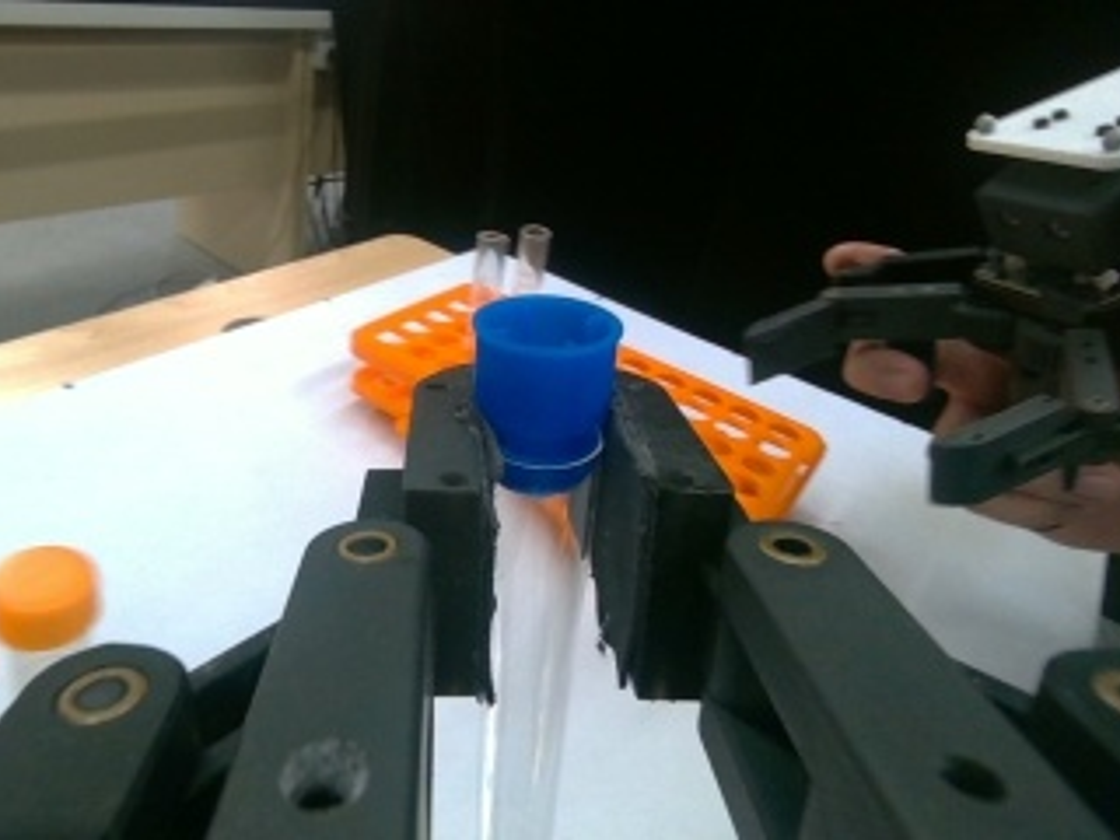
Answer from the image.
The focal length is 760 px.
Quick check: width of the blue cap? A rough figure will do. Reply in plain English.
I'd put it at 2 cm.

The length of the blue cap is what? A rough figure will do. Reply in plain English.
I make the blue cap about 3 cm.

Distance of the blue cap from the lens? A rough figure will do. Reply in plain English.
Depth: 9 cm.

